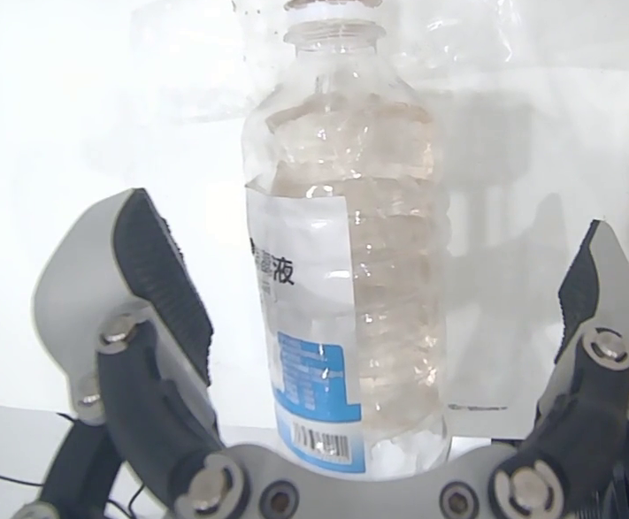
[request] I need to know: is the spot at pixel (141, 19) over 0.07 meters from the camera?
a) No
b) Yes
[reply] b)
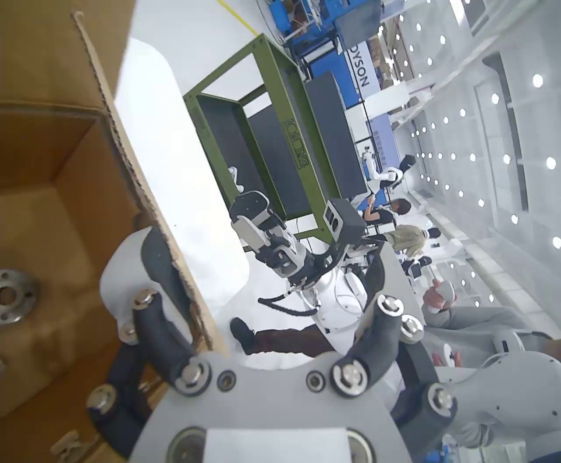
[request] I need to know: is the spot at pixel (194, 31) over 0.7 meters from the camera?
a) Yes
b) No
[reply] a)
